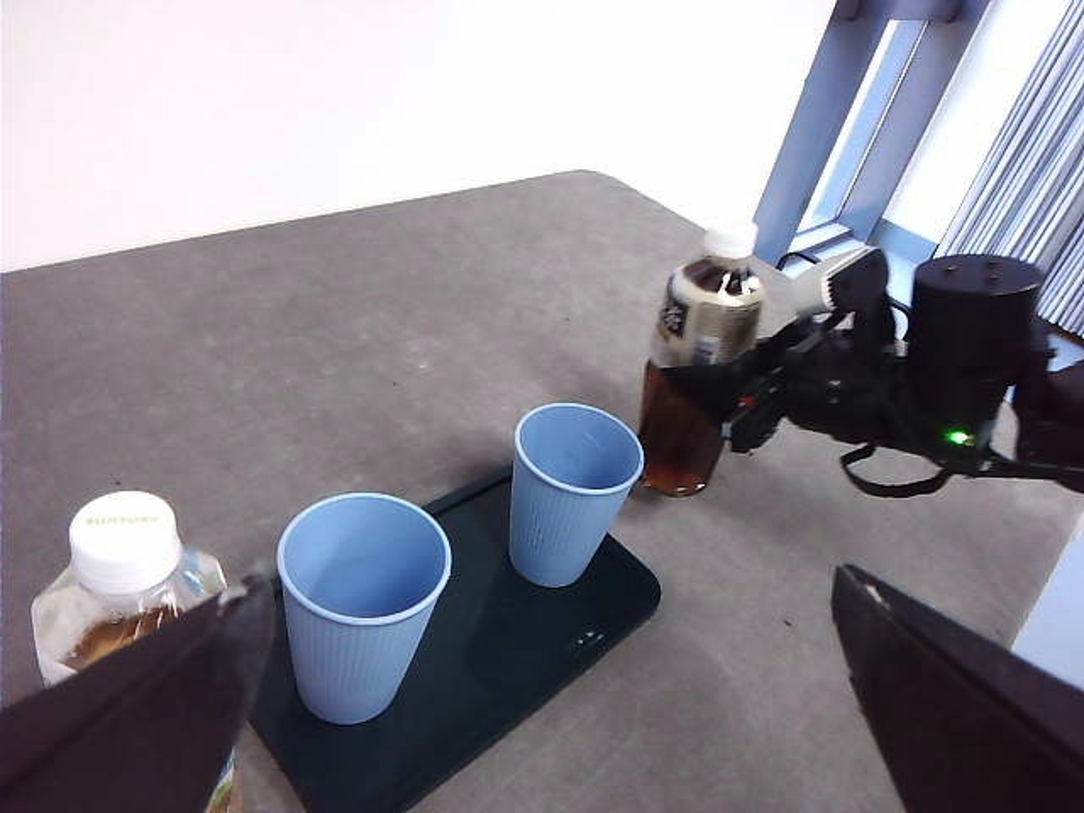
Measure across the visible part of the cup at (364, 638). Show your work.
Physical span ≈ 12.4 cm
Edges: (364, 493), (364, 720)
Span in pixels = 720 - 493 = 227 px
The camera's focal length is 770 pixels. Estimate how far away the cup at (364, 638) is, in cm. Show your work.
Distance from the camera = focal length * physical span / span in pixels = 770 * 12.4 / 227 = 42.1 cm
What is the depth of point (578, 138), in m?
1.15
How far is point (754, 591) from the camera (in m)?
0.58
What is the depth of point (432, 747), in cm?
42.7
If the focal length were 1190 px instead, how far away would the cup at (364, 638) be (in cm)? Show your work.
Distance from the camera = focal length * physical span / span in pixels = 1190 * 12.4 / 227 = 65.0 cm
